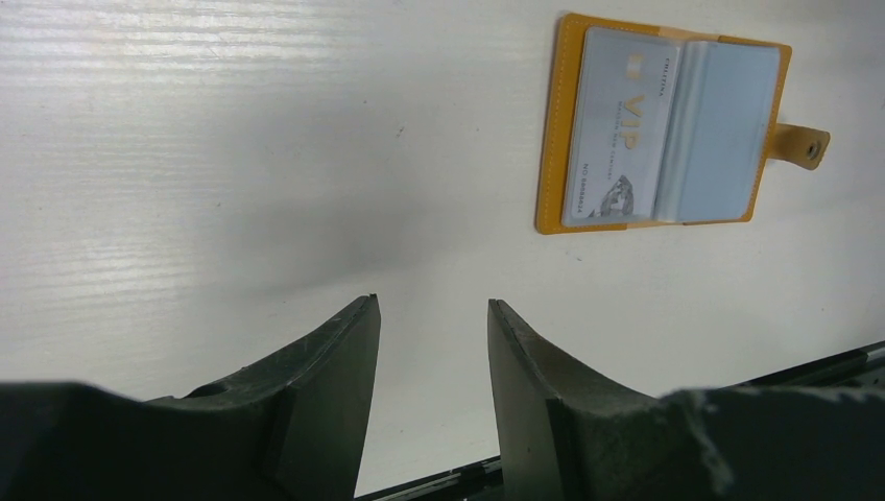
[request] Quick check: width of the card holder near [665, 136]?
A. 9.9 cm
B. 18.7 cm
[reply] A. 9.9 cm
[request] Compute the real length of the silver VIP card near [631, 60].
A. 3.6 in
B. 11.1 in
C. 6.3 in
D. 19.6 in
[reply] A. 3.6 in
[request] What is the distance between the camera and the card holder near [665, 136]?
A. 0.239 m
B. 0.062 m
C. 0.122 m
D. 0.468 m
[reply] A. 0.239 m
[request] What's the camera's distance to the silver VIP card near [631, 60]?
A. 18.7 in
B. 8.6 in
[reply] B. 8.6 in
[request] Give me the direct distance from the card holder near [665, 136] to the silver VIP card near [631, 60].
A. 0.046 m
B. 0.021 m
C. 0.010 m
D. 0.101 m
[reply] A. 0.046 m
